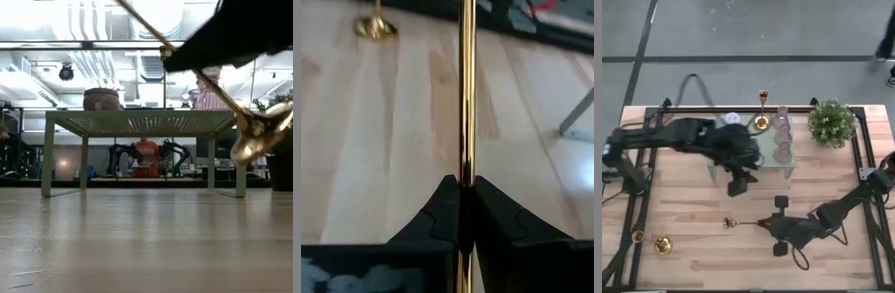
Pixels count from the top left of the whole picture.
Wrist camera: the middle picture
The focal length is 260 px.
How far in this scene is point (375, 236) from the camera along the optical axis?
0.663 feet

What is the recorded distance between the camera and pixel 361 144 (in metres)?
0.252

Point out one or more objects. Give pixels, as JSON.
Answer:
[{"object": "shiny gold candle stick holder", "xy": [468, 97]}]

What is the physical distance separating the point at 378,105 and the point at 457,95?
102 millimetres

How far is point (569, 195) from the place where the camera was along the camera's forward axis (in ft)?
0.939

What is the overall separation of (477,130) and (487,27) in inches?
10.46

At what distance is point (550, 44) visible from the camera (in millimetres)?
521

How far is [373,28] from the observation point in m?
0.372

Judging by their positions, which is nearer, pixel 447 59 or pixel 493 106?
pixel 493 106

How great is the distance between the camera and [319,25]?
1.167 feet

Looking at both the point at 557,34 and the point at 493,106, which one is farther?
the point at 557,34

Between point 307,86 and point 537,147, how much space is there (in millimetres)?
271

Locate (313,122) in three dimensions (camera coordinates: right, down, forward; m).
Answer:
(-0.131, -0.023, 0.253)

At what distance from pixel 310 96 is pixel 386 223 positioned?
0.529 ft

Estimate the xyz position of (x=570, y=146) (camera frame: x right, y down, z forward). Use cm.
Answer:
(15.8, -0.1, 33.9)

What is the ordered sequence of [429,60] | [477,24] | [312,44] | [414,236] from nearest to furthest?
1. [414,236]
2. [312,44]
3. [429,60]
4. [477,24]

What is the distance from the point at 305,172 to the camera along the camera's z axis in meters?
0.218

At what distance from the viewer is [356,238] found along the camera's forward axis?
19.7cm
